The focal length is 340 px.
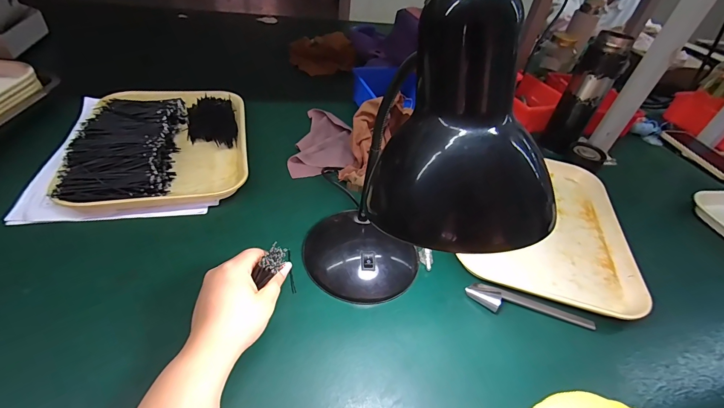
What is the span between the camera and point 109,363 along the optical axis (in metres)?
0.299

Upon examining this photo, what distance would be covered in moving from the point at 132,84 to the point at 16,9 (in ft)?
1.607

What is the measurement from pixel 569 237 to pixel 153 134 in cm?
58.3

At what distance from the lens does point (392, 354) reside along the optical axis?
0.327 meters

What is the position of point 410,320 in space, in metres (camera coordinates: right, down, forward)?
(0.051, 0.122, 0.356)

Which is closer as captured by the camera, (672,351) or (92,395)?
(92,395)

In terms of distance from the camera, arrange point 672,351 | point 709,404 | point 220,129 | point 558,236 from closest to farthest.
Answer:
point 709,404
point 672,351
point 558,236
point 220,129

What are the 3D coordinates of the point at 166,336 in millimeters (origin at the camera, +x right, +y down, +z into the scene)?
(-189, 128, 329)

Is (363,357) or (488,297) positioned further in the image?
(488,297)

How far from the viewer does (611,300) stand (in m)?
0.405

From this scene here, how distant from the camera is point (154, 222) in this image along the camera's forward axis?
402 mm

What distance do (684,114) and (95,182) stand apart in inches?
45.40

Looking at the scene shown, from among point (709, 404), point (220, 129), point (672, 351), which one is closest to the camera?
point (709, 404)

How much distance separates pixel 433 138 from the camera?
0.177 meters

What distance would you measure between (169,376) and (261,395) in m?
0.076

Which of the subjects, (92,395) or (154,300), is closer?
(92,395)

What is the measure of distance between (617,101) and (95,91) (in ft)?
4.367

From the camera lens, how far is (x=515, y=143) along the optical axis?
18.5cm

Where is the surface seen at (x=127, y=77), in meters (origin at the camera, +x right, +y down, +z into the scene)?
(-0.771, -0.416, 1.114)

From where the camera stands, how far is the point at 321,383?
0.979ft

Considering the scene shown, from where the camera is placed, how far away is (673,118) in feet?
2.696

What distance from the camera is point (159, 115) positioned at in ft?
1.610

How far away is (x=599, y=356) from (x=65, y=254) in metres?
0.569
